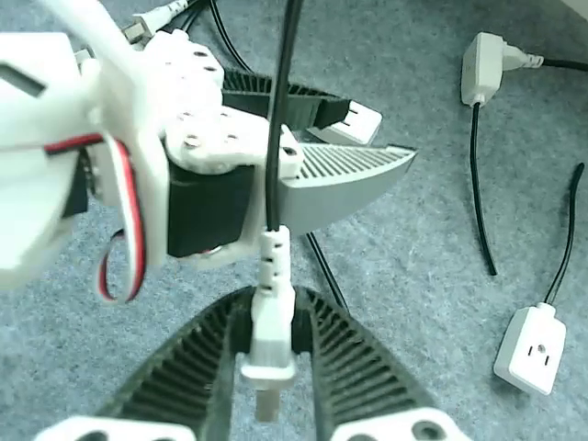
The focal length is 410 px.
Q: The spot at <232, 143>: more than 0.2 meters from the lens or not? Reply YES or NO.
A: NO
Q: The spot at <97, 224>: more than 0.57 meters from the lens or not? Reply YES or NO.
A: NO
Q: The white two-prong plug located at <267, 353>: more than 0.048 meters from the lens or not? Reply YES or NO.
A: YES
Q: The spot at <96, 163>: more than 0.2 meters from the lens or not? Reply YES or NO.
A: NO
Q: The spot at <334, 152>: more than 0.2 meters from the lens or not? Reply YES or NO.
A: NO
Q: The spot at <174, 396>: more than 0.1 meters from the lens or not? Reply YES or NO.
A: NO
